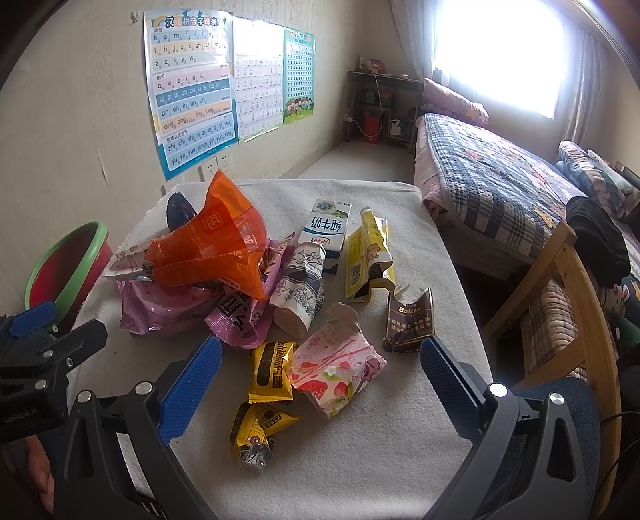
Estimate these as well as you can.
Let me know the depth of the milk carton located at (x=326, y=228).
29.6 cm.

Next, the distance between the milk carton located at (x=326, y=228) and the orange bag located at (x=212, y=248).
14.5 cm.

Find the distance between the orange bag located at (x=212, y=248) and the camera.
19.6 cm.

Roughly how far is the spot at (x=206, y=275) from the strawberry wrapper located at (x=336, y=368) in the actual scene?
13.0 cm.

what is distance of the spot at (x=312, y=75) to the camera
118.2 cm.

how far away is the pink wrapper located at (x=160, y=306) from the camera in this shot
17.3 cm.

camera-to-spot at (x=201, y=167) minus camera-to-strawberry wrapper located at (x=336, y=368)?
57.5 cm.

